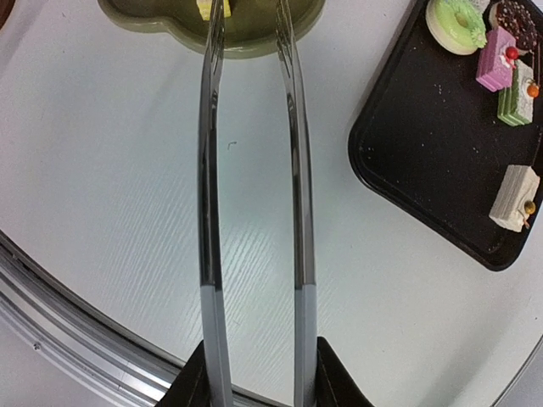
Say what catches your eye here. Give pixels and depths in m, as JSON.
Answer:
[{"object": "black tray", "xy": [424, 144], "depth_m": 0.246}, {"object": "green stand", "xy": [153, 19], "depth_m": 0.225}]

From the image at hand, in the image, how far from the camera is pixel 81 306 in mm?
273

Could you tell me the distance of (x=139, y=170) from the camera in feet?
0.83

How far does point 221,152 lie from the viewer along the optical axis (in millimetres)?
251

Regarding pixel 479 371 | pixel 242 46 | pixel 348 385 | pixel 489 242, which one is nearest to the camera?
pixel 348 385

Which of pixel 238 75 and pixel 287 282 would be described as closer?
pixel 238 75

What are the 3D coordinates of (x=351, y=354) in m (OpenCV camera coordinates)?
(0.091, 0.159, 0.272)

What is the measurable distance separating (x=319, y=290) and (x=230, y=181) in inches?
5.15

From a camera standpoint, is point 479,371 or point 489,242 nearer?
point 489,242

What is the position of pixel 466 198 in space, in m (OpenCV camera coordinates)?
(0.206, -0.005, 0.252)

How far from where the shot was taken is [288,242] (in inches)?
10.21

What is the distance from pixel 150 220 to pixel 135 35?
18.7cm

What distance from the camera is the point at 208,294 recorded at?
0.08 m

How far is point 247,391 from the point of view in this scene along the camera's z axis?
0.917 ft

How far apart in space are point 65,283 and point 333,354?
314 mm

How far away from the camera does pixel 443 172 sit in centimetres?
24.9

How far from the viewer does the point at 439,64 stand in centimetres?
23.7

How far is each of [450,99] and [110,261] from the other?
38.2cm
